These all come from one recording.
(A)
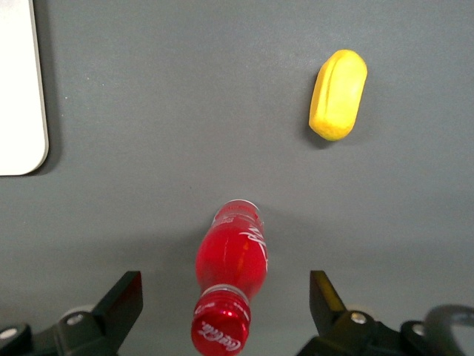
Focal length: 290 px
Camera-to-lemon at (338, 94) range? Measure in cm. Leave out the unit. 25
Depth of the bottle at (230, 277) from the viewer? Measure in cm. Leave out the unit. 16
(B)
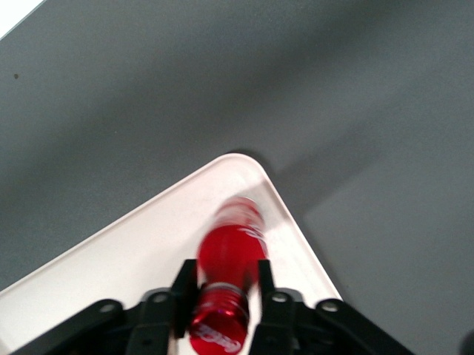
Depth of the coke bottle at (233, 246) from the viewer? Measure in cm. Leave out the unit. 18
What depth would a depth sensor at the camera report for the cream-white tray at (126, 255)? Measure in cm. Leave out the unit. 31
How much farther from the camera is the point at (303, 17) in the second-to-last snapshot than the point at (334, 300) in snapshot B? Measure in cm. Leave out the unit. 18
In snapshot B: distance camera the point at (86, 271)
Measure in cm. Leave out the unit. 31
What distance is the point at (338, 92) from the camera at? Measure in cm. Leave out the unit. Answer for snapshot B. 28
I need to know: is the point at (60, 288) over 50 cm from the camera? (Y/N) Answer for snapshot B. N
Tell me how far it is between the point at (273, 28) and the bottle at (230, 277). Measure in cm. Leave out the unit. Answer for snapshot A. 24
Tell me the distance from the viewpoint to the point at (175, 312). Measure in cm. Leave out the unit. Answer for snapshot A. 32
